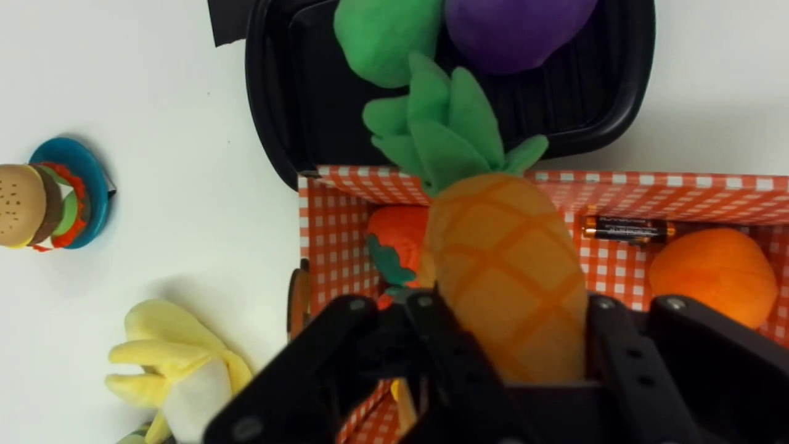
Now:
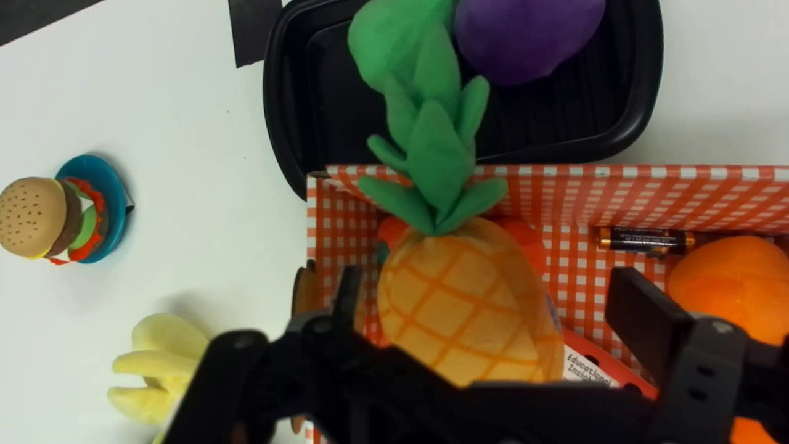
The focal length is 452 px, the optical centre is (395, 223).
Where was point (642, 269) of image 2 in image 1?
[624, 256]
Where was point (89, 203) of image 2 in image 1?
[68, 189]
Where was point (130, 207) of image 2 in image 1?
[112, 192]
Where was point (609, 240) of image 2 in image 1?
[594, 230]
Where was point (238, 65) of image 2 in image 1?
[217, 44]
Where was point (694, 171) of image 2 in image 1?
[680, 179]
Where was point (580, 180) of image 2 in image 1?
[570, 185]
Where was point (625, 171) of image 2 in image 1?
[614, 178]
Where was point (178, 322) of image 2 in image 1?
[171, 308]
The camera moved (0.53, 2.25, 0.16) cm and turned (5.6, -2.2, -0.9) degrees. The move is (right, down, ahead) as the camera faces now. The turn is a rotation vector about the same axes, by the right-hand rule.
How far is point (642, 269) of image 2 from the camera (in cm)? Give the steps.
In image 1: (624, 256)
Lens distortion: small
Corrected for the turn = (624, 256) rotated by (-5.6, 2.2, 0.9) degrees = (648, 306)
Disparity in y = 306 - 269 = 37 px
Pixels from centre = 306 - 223 = 83 px
Depth = (focal length * move down - pixels from centre * move ahead) / disparity = (452 * 2.25 - 83 * 0.16) / 37 = (1017 - 13.28) / 37 = 1003.72 / 37 = 27.1 cm
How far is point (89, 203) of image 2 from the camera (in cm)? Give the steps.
In image 1: (68, 189)
Lens distortion: small
Corrected for the turn = (68, 189) rotated by (-5.6, 2.2, 0.9) degrees = (95, 229)
Disparity in y = 229 - 203 = 26 px
Pixels from centre = 229 - 223 = 6 px
Depth = (focal length * move down - pixels from centre * move ahead) / disparity = (452 * 2.25 - 6 * 0.16) / 26 = (1017 - 0.96) / 26 = 1016.04 / 26 = 39.1 cm
